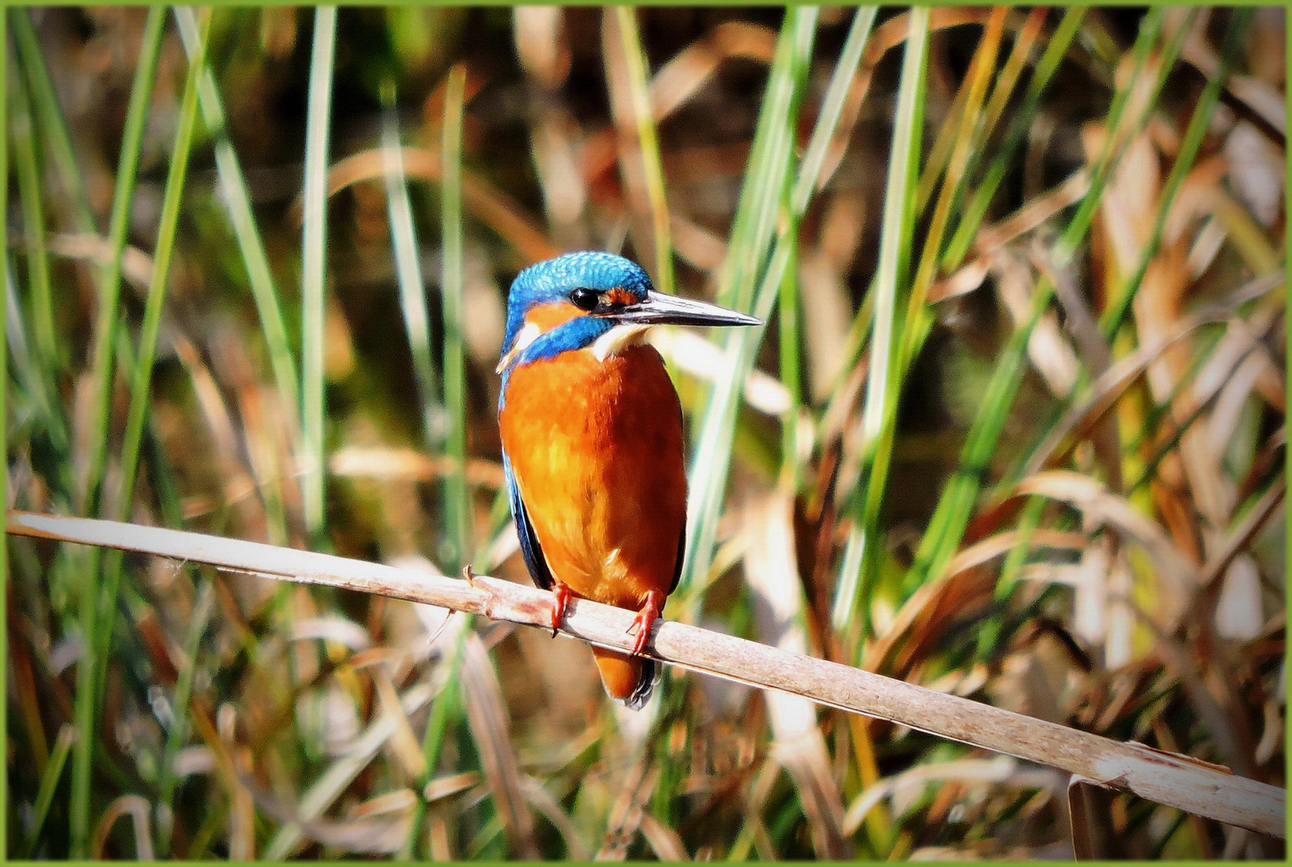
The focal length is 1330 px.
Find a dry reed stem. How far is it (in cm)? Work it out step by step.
Pixel: (730, 665)
Edge pixels: (16, 510), (1281, 800)
Span in pixels = sqrt((1281 - 16)^2 + (800 - 510)^2) = 1298 px
Real span: about 31.5 cm
Depth = focal length * real span / span in pixels = 1330 * 31.5 / 1298 = 32.3 cm
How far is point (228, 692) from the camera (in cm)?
44.9
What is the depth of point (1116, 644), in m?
0.440
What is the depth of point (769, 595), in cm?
43.1
